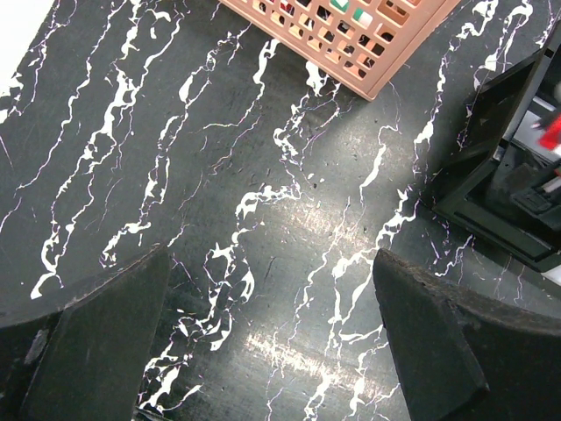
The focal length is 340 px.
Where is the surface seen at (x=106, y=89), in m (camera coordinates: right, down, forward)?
(-0.158, -0.117, 0.322)

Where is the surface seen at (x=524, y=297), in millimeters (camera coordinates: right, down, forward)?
(250, 85, 339)

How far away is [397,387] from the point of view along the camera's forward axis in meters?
0.320

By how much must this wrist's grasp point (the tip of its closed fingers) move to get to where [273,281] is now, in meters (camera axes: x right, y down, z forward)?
(0.002, 0.044, 0.170)

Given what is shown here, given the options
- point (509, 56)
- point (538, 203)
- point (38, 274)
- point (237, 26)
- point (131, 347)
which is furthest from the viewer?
point (509, 56)

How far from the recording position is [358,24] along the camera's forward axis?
0.265 metres

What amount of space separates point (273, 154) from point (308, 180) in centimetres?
4.1

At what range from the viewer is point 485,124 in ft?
1.049

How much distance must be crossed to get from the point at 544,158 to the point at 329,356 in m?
0.289

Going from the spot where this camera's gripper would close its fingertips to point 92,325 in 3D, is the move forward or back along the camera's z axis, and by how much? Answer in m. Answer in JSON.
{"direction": "back", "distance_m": 0.062}

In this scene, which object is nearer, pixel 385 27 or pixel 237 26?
pixel 385 27

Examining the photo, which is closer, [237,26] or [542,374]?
[542,374]

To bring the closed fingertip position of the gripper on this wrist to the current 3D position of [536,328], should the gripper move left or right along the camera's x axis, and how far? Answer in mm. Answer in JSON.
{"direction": "right", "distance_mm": 51}

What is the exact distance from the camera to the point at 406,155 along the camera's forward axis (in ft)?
1.120

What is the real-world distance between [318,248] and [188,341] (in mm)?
145

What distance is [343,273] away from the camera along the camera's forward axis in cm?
32.6

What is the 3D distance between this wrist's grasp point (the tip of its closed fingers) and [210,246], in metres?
0.178

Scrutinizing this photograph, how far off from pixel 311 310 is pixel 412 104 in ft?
0.750

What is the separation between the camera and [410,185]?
1.113ft

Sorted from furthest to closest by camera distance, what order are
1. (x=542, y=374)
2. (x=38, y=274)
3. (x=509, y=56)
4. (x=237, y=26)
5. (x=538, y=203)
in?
(x=509, y=56), (x=237, y=26), (x=38, y=274), (x=538, y=203), (x=542, y=374)

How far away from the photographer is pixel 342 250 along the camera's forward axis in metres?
0.327

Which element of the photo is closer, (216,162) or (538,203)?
(538,203)

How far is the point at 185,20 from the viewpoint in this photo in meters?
0.334

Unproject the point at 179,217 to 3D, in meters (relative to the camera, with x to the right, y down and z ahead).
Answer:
(-0.088, 0.004, 0.317)

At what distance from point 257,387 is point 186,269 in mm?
124

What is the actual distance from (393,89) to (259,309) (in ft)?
0.833

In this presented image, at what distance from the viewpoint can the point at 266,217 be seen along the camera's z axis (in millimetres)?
324
